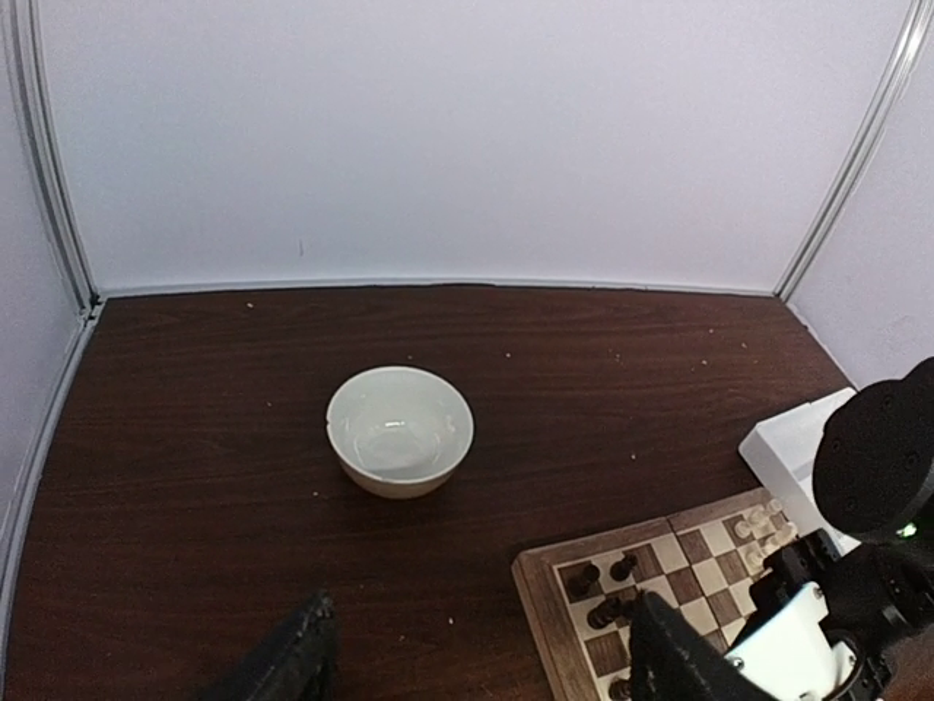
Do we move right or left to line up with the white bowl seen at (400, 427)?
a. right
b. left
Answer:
b
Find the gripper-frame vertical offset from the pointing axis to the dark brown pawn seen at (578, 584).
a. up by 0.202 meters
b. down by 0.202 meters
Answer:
b
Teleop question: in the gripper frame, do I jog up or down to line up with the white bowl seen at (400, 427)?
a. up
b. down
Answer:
b
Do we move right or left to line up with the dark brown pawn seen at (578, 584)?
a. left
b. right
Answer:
b
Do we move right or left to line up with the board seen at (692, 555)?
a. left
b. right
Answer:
b
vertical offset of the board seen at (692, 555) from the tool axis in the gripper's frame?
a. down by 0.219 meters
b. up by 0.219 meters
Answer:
a
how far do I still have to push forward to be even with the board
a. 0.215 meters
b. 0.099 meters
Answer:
a
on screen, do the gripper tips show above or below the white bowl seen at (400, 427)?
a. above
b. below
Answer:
b
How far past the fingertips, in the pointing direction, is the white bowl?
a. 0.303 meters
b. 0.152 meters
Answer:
a
